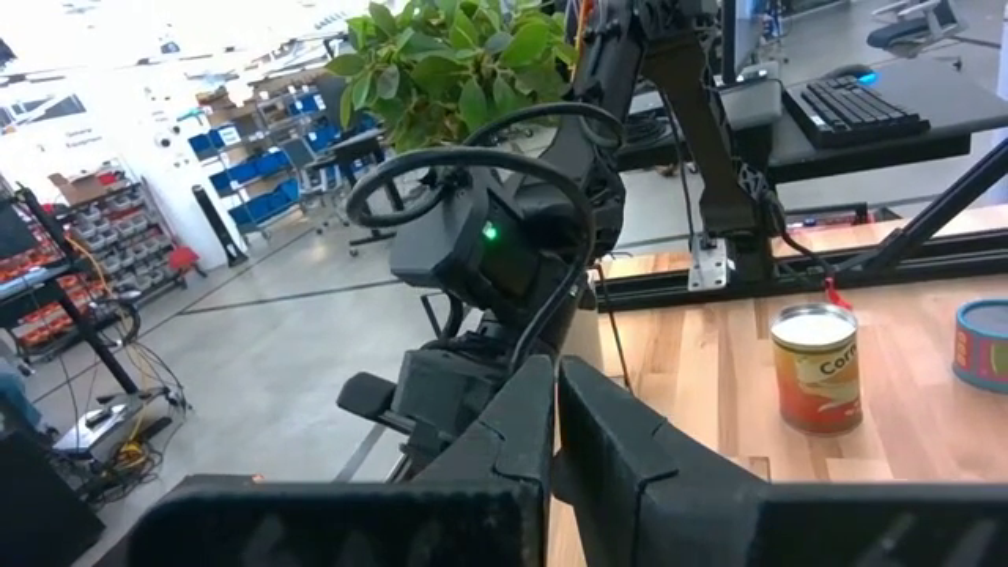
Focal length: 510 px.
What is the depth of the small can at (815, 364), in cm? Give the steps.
Real size ≈ 11.8 cm
Opposite edges: (812, 304), (820, 434)
Apparent size = √((820 - 812)² + (434 - 304)²) = 130 px
Depth = focal length · real size / apparent size = 510 · 11.8 / 130 = 46.3 cm
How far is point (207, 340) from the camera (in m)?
4.04
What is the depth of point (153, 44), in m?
4.96
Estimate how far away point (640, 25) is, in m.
0.42
